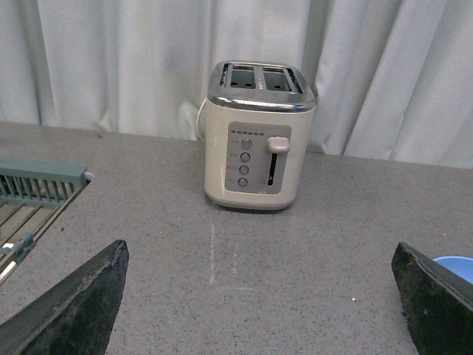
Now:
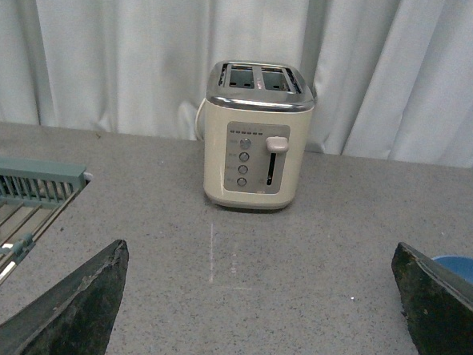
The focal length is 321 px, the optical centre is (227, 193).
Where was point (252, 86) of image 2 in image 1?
[253, 87]
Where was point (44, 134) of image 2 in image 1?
[45, 133]
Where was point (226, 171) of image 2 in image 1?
[228, 172]
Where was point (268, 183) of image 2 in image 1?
[269, 184]
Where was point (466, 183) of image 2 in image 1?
[467, 184]
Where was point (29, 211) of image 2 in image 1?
[29, 210]
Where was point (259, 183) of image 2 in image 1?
[260, 183]
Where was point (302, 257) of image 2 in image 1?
[303, 258]
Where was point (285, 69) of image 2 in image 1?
[286, 69]
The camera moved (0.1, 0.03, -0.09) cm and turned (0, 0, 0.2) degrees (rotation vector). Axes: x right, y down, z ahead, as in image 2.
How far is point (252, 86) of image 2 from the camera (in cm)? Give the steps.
In image 1: (253, 87)
Lens distortion: small
Corrected for the turn = (253, 87) rotated by (0, 0, -0.2) degrees = (253, 87)
Parallax in x = 253 - 252 = 1 px, too small to triangulate
Estimated depth ≈ 48.0 cm
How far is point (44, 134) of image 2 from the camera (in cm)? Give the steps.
In image 1: (45, 133)
Lens distortion: small
Corrected for the turn = (45, 133) rotated by (0, 0, -0.2) degrees = (45, 134)
Parallax in x = 45 - 44 = 1 px, too small to triangulate
Estimated depth ≈ 72.5 cm
